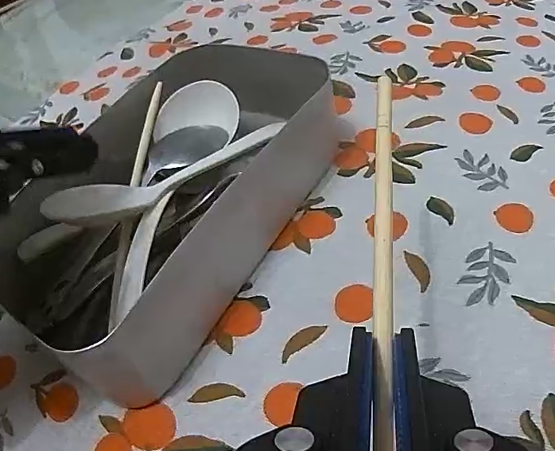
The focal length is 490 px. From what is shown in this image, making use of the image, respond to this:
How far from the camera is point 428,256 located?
23.0cm

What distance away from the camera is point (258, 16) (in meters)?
0.466

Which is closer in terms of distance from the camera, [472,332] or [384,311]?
[384,311]

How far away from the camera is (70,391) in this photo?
0.725 ft

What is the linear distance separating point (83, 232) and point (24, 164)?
9.3 centimetres

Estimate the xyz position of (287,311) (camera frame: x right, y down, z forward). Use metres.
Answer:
(0.004, 0.040, 0.227)

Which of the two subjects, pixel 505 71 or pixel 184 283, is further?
pixel 505 71

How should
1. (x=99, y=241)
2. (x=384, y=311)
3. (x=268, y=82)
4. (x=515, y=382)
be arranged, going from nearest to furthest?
(x=384, y=311) → (x=515, y=382) → (x=99, y=241) → (x=268, y=82)

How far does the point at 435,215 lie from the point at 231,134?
0.125 meters

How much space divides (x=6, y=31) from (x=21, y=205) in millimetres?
631

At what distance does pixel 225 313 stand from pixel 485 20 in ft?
1.130

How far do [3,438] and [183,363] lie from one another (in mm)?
113

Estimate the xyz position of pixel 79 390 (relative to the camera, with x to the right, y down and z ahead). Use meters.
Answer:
(-0.102, 0.080, 0.220)

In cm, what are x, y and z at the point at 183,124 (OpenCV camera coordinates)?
(-6.0, -6.2, 30.0)

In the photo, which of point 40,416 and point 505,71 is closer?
point 40,416

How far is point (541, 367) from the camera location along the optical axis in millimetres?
178

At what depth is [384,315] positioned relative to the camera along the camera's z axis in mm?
129

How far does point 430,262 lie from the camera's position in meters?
0.227

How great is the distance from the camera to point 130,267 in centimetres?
23.0

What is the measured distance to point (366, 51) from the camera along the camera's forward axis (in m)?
0.374

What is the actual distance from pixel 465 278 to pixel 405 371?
0.133 m

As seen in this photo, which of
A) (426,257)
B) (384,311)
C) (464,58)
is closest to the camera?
(384,311)

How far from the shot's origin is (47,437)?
205 mm
